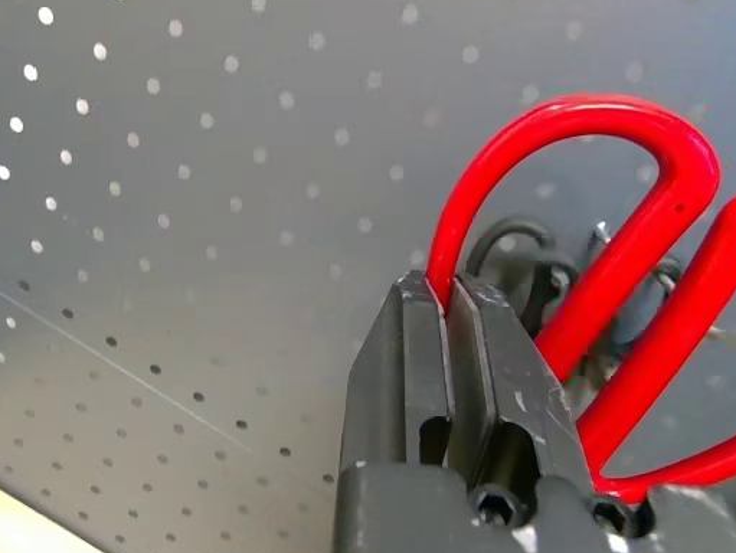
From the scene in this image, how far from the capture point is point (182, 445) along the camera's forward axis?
0.939 feet

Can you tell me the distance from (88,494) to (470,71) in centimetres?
29.5

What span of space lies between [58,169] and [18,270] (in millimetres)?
59

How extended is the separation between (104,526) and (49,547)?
0.031 m

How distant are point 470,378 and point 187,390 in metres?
0.211

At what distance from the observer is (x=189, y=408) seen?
27.5 cm

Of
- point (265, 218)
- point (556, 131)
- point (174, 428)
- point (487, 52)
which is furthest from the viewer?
point (174, 428)

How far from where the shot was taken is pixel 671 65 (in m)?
0.166

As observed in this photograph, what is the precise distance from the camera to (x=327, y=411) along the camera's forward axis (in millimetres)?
255

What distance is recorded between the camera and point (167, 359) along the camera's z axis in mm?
266

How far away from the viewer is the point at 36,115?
232 mm

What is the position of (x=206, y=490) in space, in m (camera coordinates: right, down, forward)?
(-0.081, 0.108, 0.295)

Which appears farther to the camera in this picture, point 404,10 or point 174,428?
point 174,428

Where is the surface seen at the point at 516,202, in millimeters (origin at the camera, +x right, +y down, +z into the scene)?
(52, -26, 196)

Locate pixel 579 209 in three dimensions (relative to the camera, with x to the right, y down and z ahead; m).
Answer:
(0.073, -0.023, 0.191)

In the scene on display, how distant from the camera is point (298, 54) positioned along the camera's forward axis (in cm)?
19.5

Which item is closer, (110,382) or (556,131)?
(556,131)

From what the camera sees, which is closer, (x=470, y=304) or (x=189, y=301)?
(x=470, y=304)

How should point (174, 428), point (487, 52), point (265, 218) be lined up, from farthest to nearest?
point (174, 428), point (265, 218), point (487, 52)

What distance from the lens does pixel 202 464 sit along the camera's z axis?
28.8cm

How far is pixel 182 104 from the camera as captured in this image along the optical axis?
0.702 feet

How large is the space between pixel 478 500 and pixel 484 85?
0.152m

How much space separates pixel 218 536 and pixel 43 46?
9.63 inches
